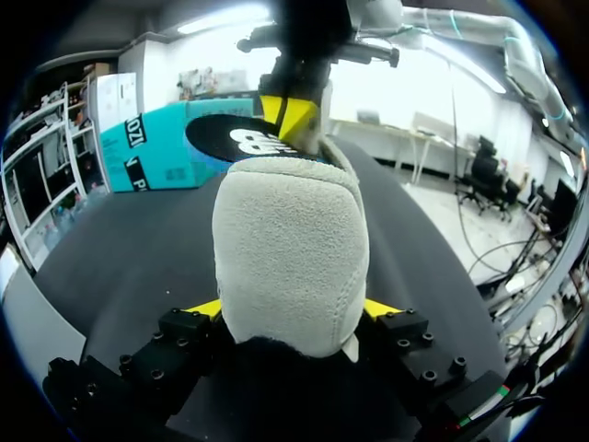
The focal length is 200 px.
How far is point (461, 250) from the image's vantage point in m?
1.31

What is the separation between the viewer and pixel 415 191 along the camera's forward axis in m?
2.25

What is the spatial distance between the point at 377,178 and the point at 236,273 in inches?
15.88

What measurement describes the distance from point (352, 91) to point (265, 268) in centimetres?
317.2

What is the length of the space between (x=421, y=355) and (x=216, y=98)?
304.1 cm

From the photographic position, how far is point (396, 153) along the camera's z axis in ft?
9.19

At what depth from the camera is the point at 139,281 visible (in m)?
0.14

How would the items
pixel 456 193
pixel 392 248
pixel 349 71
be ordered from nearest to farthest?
pixel 392 248 < pixel 349 71 < pixel 456 193

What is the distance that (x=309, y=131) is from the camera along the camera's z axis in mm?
136

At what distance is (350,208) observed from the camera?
0.06 meters

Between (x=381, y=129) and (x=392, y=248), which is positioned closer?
(x=392, y=248)

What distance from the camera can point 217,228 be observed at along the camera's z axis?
6.4 cm

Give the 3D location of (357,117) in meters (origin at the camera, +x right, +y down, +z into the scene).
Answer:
(0.897, -1.552, 2.370)

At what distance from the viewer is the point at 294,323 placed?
0.210ft

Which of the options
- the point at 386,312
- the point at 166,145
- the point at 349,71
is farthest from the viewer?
the point at 349,71

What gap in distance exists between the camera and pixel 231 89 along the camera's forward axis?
85.13 inches

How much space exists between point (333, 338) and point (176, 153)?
34.3cm

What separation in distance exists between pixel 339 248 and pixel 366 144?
3.23 meters

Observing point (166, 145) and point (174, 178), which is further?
point (174, 178)

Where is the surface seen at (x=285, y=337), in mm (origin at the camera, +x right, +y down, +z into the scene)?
(-3, 42, 65)

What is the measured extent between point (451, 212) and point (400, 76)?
223.2cm

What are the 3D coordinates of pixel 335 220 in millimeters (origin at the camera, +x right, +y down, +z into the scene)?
(13, -2, 61)

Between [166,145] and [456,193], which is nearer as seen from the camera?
[166,145]
